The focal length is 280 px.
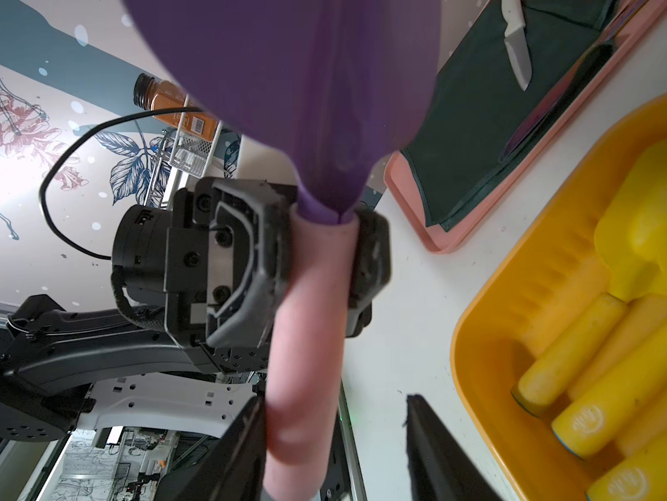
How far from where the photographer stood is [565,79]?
0.955 feet

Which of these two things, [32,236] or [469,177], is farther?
[32,236]

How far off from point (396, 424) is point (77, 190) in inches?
27.02

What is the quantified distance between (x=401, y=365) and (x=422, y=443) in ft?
1.01

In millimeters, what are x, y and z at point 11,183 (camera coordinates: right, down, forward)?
(-610, -117, 526)

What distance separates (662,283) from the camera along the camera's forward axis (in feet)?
0.62

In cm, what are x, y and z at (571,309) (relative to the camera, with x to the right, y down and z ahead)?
(19.1, 4.4, 22.7)

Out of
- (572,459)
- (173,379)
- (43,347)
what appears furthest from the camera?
(173,379)

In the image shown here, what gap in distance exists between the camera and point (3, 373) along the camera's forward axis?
0.24m

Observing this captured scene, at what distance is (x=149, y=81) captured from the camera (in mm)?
385

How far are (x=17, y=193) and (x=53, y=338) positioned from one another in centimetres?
50.6

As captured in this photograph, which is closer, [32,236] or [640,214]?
[640,214]

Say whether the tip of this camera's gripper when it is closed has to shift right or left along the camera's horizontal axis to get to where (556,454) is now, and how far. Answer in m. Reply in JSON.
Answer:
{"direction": "right", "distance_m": 0.164}

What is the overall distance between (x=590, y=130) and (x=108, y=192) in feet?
2.45

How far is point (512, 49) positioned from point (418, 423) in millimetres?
438

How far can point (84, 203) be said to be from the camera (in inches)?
21.98

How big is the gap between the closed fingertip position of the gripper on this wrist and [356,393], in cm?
36.1

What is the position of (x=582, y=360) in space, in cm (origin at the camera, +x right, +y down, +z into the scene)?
(18.3, 7.5, 20.7)

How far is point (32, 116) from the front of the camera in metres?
0.47

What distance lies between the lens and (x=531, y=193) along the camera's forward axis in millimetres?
290

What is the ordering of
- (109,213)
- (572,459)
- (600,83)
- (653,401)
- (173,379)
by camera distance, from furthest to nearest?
(109,213) → (173,379) → (600,83) → (572,459) → (653,401)

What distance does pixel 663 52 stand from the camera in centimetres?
23.3

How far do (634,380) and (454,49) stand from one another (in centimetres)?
50.8

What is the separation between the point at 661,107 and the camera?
17.7cm

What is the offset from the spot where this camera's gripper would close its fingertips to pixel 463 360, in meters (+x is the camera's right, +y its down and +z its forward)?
(0.110, 0.036, 0.142)

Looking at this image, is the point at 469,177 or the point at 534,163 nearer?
the point at 534,163

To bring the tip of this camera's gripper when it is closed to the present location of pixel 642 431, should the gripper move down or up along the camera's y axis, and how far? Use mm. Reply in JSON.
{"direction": "down", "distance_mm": 57}
